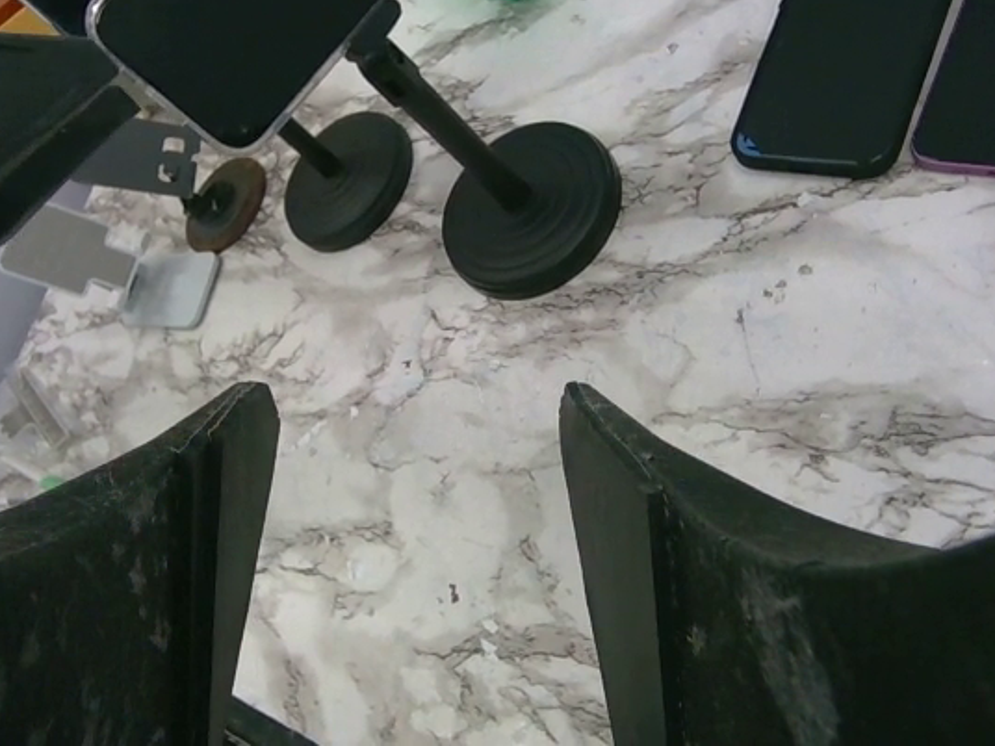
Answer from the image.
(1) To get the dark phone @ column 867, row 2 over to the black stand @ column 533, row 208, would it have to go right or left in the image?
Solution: Left
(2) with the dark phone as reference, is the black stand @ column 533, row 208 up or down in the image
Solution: Down
